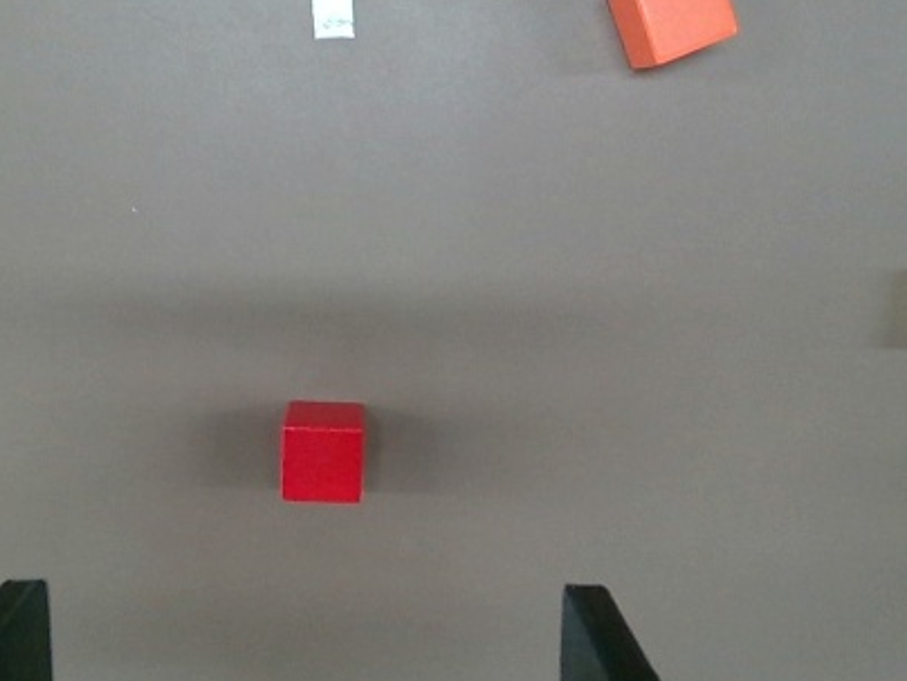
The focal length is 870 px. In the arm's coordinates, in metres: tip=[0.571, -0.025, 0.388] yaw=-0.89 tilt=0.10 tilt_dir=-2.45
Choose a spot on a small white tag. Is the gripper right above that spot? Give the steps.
Small white tag: pixel (328, 1)
Where the gripper would land: (346, 256)
Error right in the image ~ -0.007 m
Error up in the image ~ 0.155 m
Image right, in the arm's axes = (cos(yaw), sin(yaw)) = (cos(-0.89), sin(-0.89)) = (0.629, -0.777)
Image up, in the arm's axes = (-sin(yaw), cos(yaw)) = (0.777, 0.629)
Move = error right * image right + error up * image up = -0.007 * (0.629, -0.777) + 0.155 * (0.777, 0.629) = (0.116, 0.103) m
Target = tip + move = (0.571, -0.025) + (0.116, 0.103) = (0.687, 0.078) m
Distance to move = sqrt(0.116**2 + 0.103**2) = 0.155 m
Lined up (within 0.02 m)? 0.155 >= 0.02, so no
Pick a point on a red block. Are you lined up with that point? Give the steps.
Red block: pixel (324, 434)
Where the gripper would land: (346, 256)
Error right in the image ~ -0.015 m
Error up in the image ~ -0.101 m
Image right, in the arm's axes = (cos(yaw), sin(yaw)) = (cos(-0.89), sin(-0.89)) = (0.629, -0.777)
Image up, in the arm's axes = (-sin(yaw), cos(yaw)) = (0.777, 0.629)
Move = error right * image right + error up * image up = -0.015 * (0.629, -0.777) + (-0.101) * (0.777, 0.629) = (-0.088, -0.052) m
Target = tip + move = (0.571, -0.025) + (-0.088, -0.052) = (0.483, -0.077) m
Distance to move = sqrt((-0.088)**2 + (-0.052)**2) = 0.102 m
Lined up (within 0.02 m)? 0.102 >= 0.02, so no
